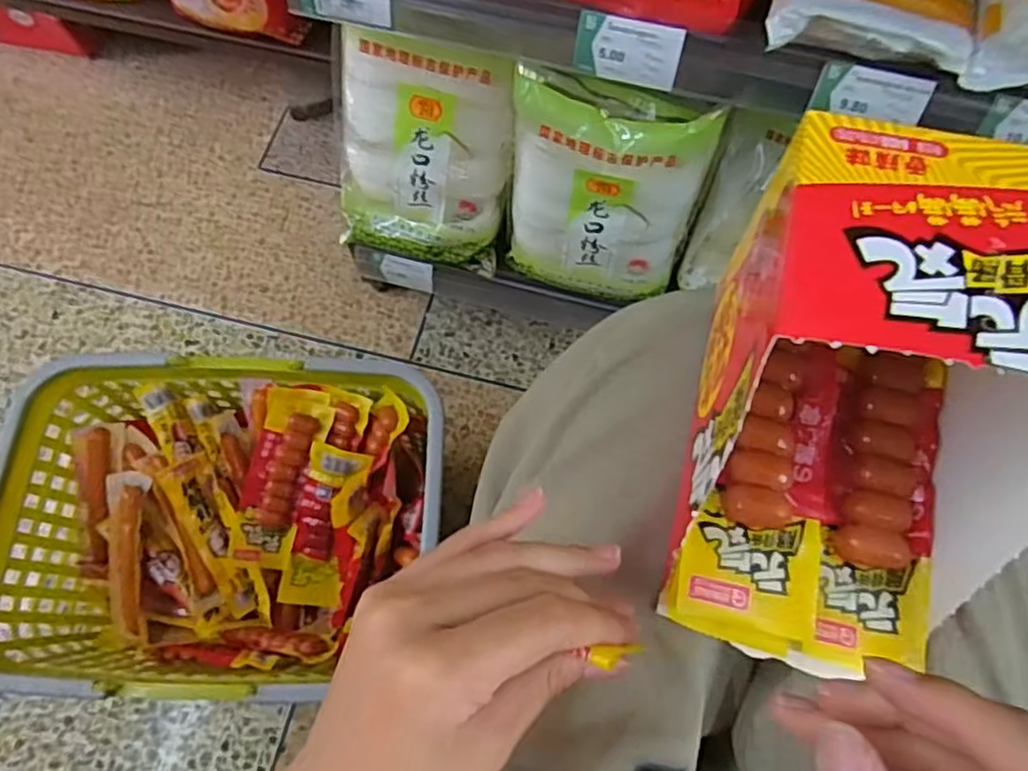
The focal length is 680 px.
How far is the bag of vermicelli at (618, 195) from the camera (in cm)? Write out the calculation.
Edges: (513, 81), (724, 130)
Actual size ≈ 19.9 cm
Size in pixels = √((724 − 513)² + (130 − 81)²) = 217 px
Distance = focal length × actual size / size in pixels = 680 × 19.9 / 217 = 62.4 cm
